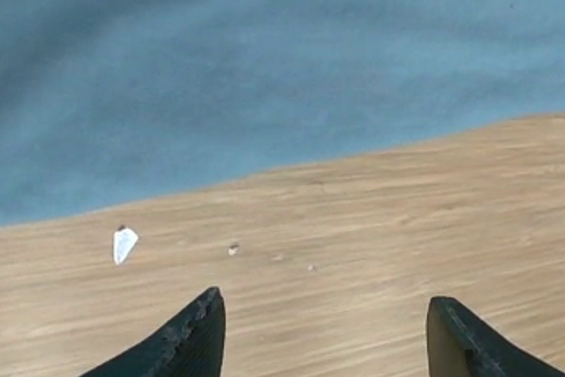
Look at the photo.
- For alignment with the cloth seen at (88, 17), would you move the gripper left or right?
= left
- After a 5 centimetres push forward along its pointing axis, is the end effector still shy of the cloth seen at (88, 17)? Yes or no?
= Yes.
